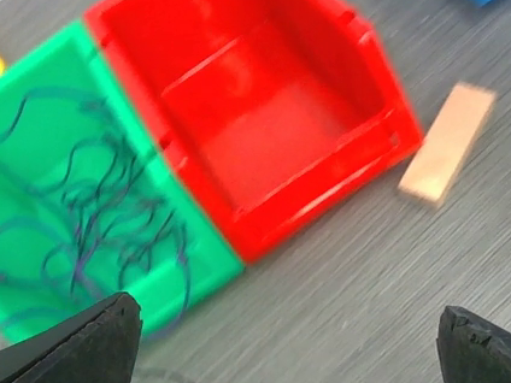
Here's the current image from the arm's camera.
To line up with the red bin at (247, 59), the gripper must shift left.
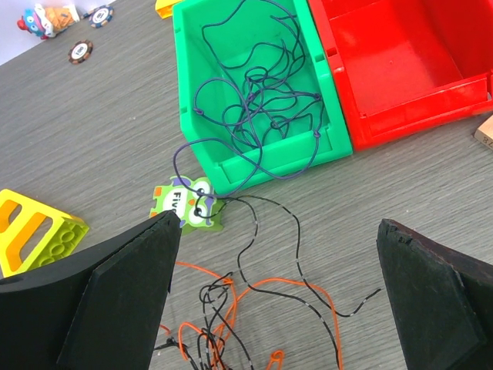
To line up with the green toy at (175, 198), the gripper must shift left.
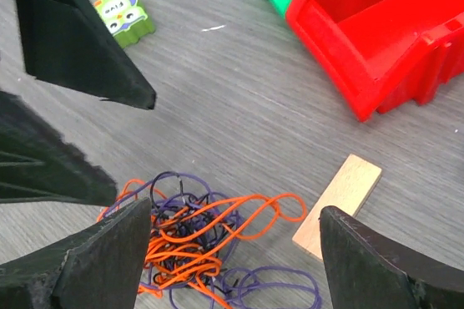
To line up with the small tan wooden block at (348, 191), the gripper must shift right.
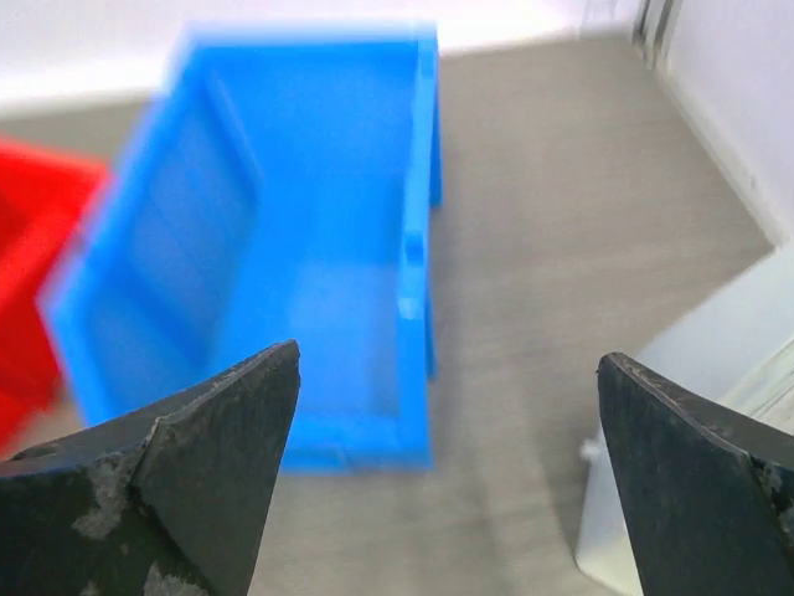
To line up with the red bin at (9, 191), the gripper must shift left.
